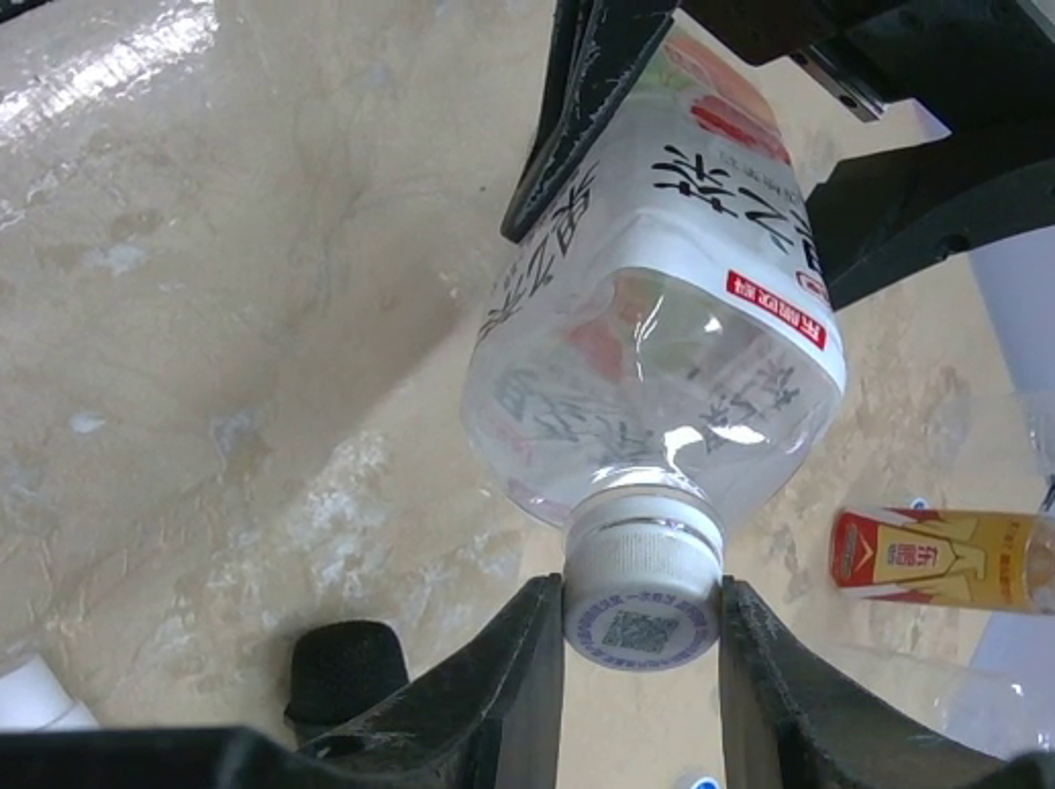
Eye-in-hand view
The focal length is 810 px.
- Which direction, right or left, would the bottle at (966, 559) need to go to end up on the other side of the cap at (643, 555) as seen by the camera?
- Left
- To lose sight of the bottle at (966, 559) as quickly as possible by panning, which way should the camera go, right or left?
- Left
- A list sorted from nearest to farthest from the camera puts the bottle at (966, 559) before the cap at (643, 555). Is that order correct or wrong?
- Wrong
